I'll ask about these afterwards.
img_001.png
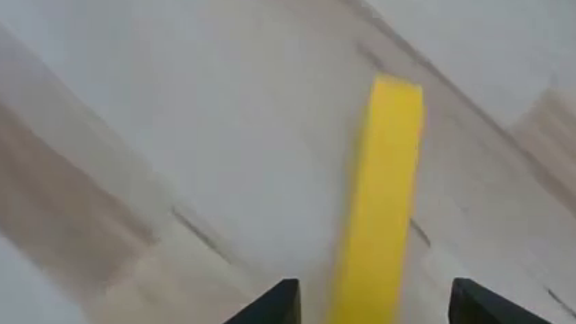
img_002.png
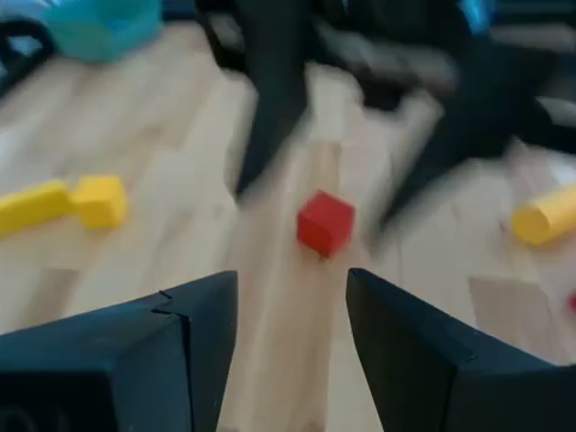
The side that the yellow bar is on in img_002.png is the left.
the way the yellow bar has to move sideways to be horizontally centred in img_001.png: left.
